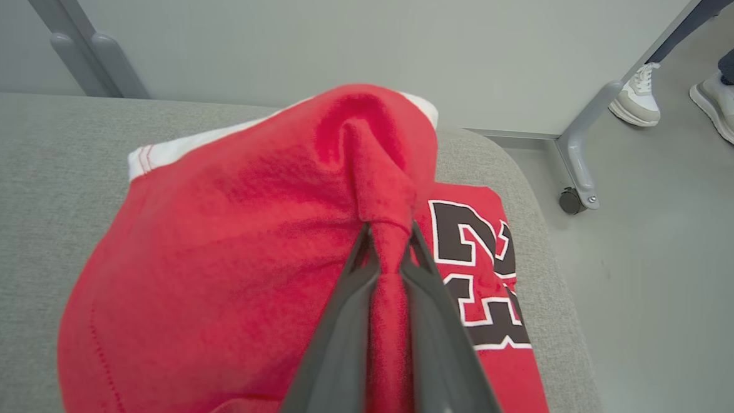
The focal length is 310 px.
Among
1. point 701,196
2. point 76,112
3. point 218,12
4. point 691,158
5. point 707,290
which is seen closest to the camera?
point 76,112

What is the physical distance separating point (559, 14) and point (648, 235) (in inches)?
22.57

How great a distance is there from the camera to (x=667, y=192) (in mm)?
797

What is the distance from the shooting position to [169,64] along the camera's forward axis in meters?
0.544

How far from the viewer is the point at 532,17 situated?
0.498m

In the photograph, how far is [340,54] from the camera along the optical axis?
0.546m

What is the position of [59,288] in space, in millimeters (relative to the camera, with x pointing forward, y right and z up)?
(175, -177, -47)

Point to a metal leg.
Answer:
(575, 150)

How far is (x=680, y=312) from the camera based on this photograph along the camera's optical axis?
1.996 feet

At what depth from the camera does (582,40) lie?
536 mm

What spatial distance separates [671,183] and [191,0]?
1200 mm

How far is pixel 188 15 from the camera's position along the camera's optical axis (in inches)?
18.62

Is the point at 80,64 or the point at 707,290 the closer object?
the point at 80,64

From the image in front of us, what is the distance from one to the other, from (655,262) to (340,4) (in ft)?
2.803

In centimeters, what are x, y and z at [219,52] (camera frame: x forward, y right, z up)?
(53.1, -25.4, 26.5)

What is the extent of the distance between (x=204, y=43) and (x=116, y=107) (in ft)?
1.051

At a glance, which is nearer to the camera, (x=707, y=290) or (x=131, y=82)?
(x=131, y=82)

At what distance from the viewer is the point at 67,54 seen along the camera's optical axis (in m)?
0.510
